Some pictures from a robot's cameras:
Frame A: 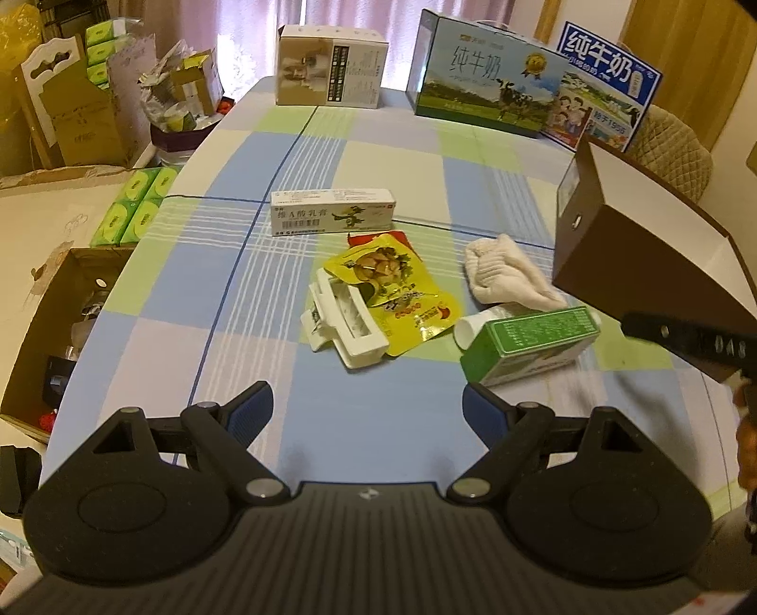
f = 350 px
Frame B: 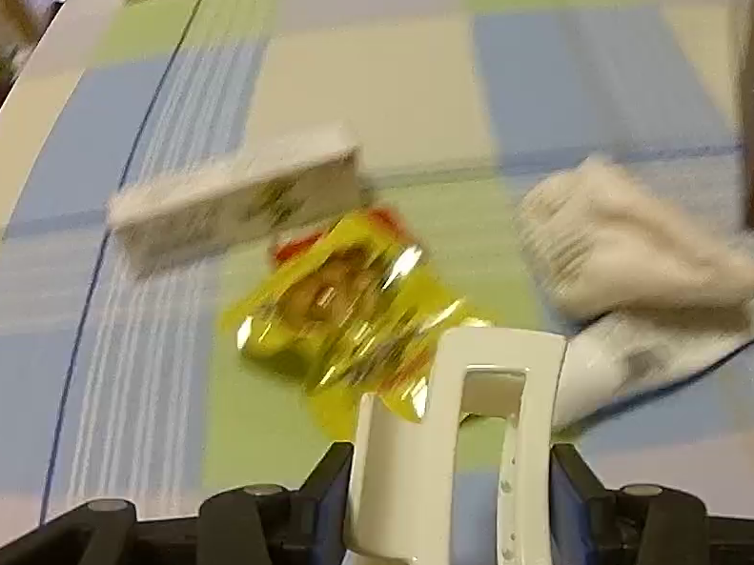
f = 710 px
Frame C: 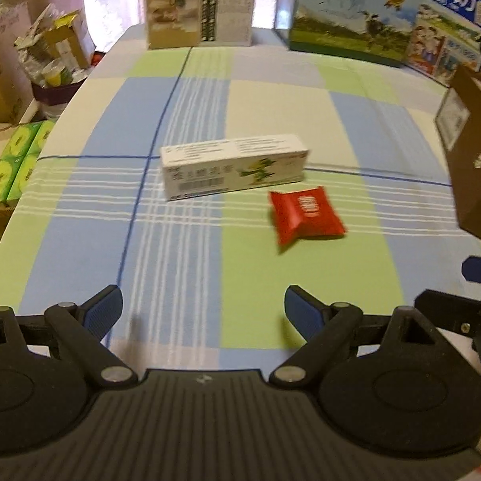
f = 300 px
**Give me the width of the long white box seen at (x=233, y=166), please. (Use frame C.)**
1.7 inches.

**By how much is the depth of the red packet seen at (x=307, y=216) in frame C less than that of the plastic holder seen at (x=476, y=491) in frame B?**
1.7 inches.

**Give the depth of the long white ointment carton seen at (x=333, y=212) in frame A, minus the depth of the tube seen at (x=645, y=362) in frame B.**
2.8 inches.

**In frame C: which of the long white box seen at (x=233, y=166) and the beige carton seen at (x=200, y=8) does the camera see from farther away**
The beige carton.

